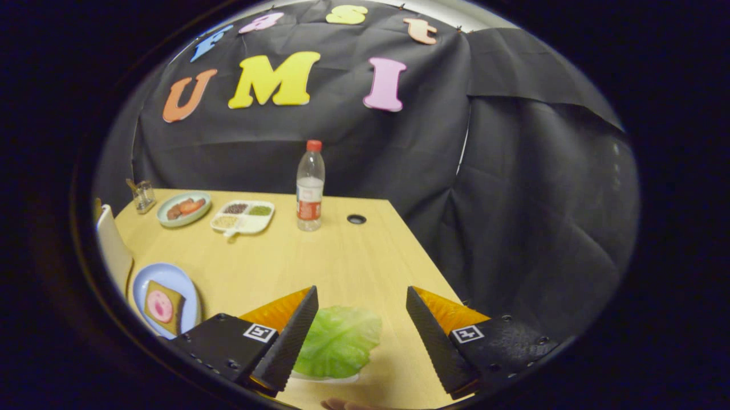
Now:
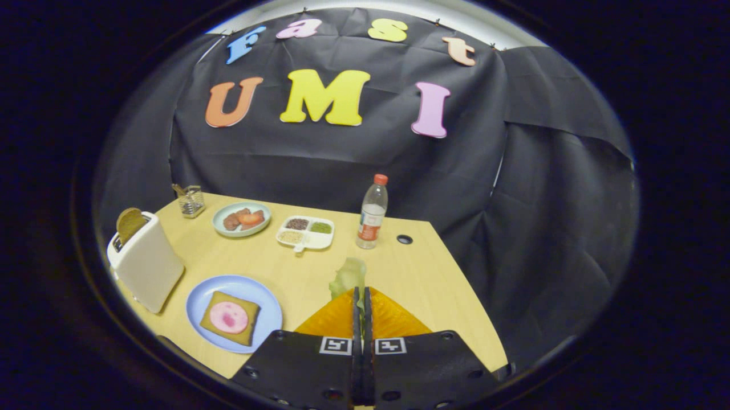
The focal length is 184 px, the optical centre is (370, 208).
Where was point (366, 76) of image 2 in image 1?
[316, 56]
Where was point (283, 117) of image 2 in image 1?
[231, 103]
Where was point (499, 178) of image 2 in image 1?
[466, 152]
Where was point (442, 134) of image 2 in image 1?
[398, 107]
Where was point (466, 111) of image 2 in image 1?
[424, 85]
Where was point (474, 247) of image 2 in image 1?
[445, 229]
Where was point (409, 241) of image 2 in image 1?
[362, 221]
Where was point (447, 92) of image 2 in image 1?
[403, 66]
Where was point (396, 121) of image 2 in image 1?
[346, 96]
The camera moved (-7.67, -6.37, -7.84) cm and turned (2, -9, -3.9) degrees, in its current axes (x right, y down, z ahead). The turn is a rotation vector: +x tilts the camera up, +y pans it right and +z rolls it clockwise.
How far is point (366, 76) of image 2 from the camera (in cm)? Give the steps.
In image 1: (316, 56)
Lens distortion: too large to triangulate
Depth by eye ≈ 58.3 cm
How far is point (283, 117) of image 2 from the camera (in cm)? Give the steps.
In image 1: (231, 103)
Lens distortion: too large to triangulate
Depth by eye ≈ 62.2 cm
